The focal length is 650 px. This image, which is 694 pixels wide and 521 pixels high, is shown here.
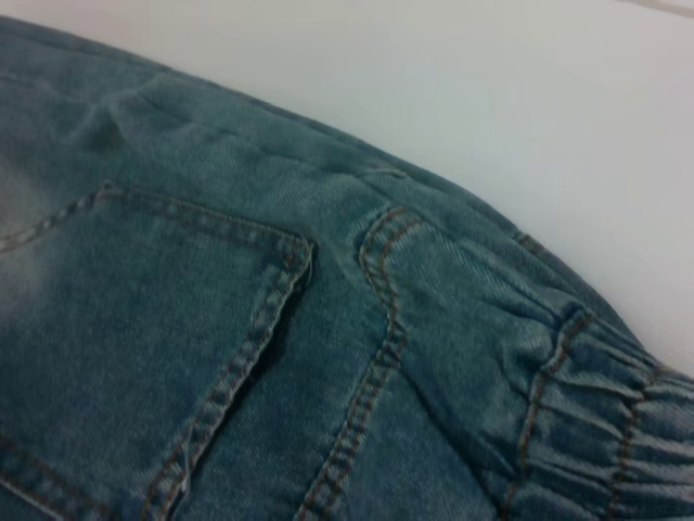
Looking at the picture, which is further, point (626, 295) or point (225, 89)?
point (225, 89)

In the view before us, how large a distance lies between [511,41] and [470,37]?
0.058ft

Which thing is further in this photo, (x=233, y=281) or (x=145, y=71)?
(x=145, y=71)

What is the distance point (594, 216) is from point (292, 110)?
0.435ft

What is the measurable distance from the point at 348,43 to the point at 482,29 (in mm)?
59

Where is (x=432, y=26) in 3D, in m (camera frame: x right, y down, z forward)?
(0.035, -0.104, 0.294)

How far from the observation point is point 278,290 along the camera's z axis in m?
0.243

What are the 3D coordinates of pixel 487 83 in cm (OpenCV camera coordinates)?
(5.6, -7.5, 27.6)

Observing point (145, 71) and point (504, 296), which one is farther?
point (145, 71)

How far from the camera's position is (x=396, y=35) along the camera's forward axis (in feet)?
0.967

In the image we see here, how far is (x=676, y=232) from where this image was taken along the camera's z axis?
23.5 centimetres

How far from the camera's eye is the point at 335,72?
0.291 meters

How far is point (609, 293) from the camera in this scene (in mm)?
229

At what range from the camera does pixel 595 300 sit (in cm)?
22.5

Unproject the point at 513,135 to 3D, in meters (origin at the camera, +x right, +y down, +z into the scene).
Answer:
(0.064, -0.050, 0.263)

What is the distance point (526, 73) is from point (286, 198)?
0.373ft

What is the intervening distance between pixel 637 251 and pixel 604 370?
51 mm

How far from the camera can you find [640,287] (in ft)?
0.749

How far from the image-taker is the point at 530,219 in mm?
246

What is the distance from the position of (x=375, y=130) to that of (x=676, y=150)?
0.115 metres

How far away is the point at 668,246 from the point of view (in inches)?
9.18
